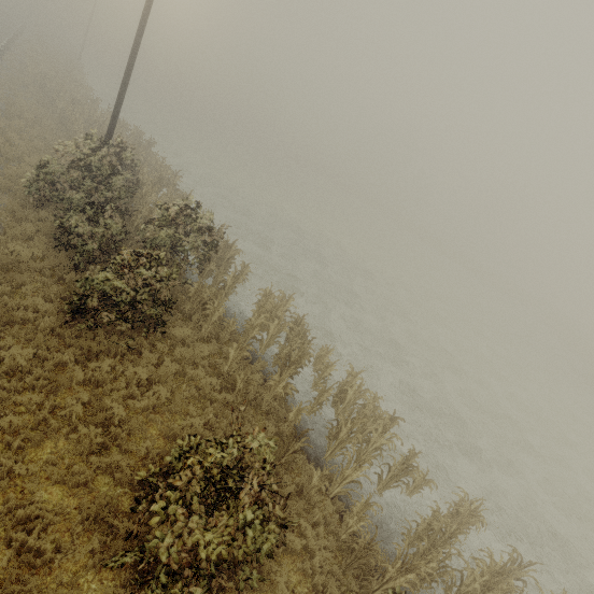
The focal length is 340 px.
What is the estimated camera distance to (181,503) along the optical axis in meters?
5.35

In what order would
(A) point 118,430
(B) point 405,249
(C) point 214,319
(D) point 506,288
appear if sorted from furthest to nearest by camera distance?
(D) point 506,288 → (B) point 405,249 → (C) point 214,319 → (A) point 118,430

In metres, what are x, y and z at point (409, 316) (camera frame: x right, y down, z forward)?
(8.25, 1.43, 25.81)

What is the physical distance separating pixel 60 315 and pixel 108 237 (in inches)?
133

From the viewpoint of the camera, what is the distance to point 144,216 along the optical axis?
15835 millimetres

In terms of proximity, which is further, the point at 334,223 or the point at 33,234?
the point at 334,223

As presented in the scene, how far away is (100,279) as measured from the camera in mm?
8941

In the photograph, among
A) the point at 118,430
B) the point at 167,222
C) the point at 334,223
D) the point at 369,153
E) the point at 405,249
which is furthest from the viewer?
the point at 369,153

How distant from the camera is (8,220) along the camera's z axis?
12.1 m

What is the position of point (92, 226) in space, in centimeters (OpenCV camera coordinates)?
(-703, -243, 1146)

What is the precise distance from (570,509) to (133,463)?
17734 mm

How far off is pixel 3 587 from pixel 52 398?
345cm

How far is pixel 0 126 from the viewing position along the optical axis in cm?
1678

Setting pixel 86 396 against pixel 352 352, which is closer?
pixel 86 396

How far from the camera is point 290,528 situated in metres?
7.58

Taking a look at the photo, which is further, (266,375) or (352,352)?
(352,352)

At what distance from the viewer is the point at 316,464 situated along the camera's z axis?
400 inches

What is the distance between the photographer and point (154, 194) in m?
17.2

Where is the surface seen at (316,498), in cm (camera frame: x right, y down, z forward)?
(48, 501, 876)

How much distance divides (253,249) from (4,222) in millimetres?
12666

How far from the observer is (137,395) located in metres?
8.78
